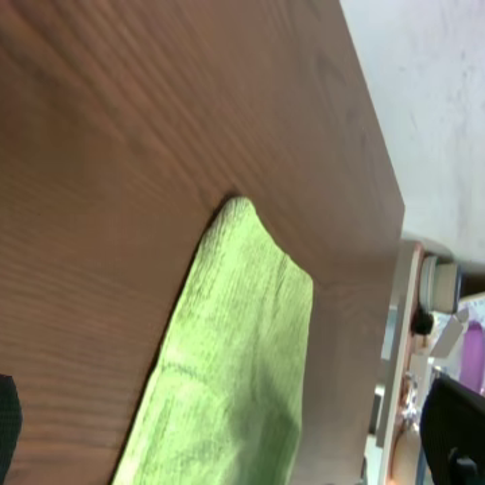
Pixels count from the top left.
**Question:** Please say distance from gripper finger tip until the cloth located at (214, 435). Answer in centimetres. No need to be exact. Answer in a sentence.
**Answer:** The Euclidean distance from the gripper fingertips to the cloth is 32 centimeters.

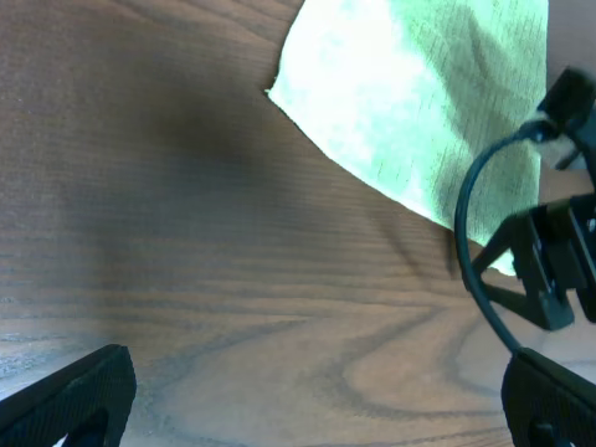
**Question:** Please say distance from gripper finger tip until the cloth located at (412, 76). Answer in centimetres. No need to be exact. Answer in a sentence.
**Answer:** The Euclidean distance from the gripper fingertips to the cloth is 29 centimeters.

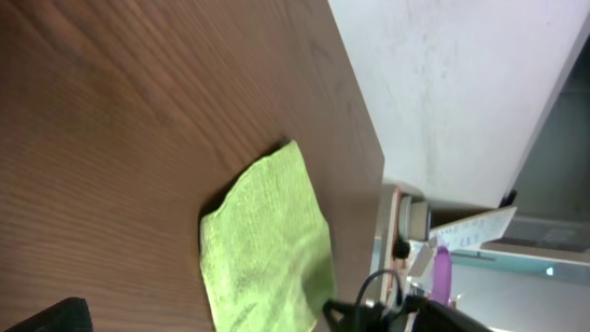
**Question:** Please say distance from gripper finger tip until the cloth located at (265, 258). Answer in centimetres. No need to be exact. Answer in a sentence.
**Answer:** The Euclidean distance from the gripper fingertips to the cloth located at (265, 258) is 33 centimeters.

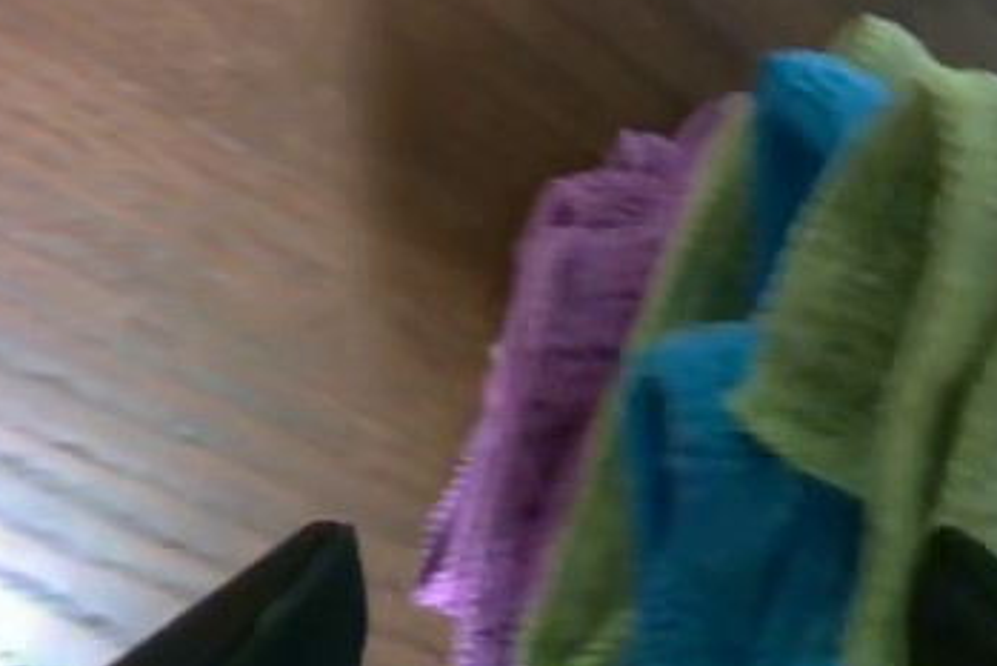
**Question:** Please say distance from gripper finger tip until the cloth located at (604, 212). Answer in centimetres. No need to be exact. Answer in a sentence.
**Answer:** The Euclidean distance from the gripper fingertips to the cloth located at (604, 212) is 9 centimeters.

